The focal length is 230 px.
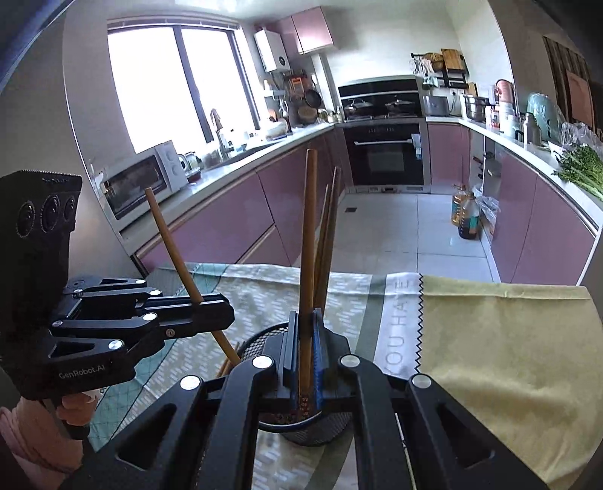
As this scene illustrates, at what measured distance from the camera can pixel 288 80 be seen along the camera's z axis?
2040 mm

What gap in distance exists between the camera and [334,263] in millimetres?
1551

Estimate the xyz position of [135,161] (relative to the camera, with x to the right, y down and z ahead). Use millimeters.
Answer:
(-662, -395, 676)

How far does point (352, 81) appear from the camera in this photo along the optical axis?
192.0cm

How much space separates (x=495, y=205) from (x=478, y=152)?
19.90 inches

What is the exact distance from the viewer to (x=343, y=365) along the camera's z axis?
0.076 metres

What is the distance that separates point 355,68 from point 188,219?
2501 millimetres

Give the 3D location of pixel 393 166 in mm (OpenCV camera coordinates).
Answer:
(888, -932, 2015)

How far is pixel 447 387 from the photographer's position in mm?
170

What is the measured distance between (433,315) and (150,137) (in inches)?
65.66

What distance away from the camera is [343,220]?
6.512 feet

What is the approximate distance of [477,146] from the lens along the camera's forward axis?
119.8 cm

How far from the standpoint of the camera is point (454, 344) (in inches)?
8.03

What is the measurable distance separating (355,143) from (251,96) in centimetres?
115.9

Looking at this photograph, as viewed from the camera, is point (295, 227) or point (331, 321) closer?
point (331, 321)

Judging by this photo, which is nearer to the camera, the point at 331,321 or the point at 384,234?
the point at 331,321

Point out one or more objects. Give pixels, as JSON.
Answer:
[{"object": "yellow cloth", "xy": [501, 339]}]
